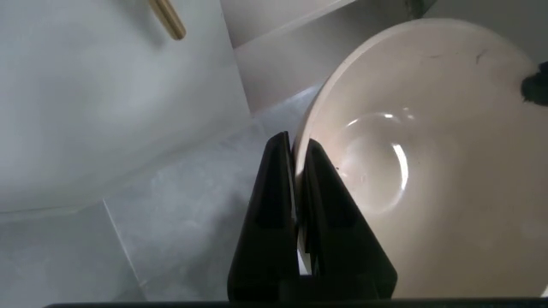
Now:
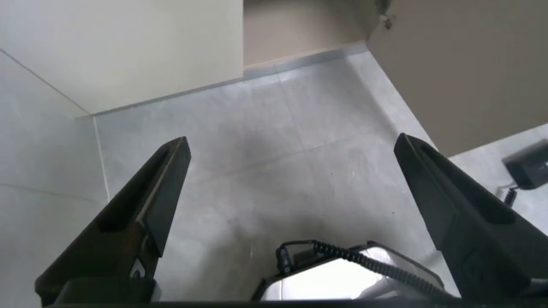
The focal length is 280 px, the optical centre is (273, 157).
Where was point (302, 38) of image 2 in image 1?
[312, 54]
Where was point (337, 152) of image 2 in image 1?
hidden
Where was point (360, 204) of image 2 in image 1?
hidden
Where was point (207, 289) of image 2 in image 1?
out of view
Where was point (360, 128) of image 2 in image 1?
hidden
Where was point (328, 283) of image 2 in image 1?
out of view
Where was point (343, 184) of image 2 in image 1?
hidden
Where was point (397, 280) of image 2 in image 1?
out of view
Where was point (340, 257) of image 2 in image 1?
out of view
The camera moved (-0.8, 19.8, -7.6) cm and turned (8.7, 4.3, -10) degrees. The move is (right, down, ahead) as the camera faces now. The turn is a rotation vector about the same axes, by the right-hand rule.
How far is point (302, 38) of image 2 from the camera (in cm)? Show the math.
In image 1: (312, 54)
Lens distortion: small
Without the rotation = (312, 54) rotated by (-8.7, -4.3, 10) degrees = (302, 107)
Shift in y = 107 − 38 = 69 px
Pixels from centre = 107 − 157 = -50 px
Depth = (focal length × move down − pixels from centre × move ahead) / shift = (280 × 19.8 − (-50) × (-7.6)) / 69 = (5544 − 380) / 69 = 5164 / 69 = 74.8 cm
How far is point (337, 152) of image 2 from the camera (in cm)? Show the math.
In image 1: hidden, so can't triangulate
Depth ≈ 82.2 cm
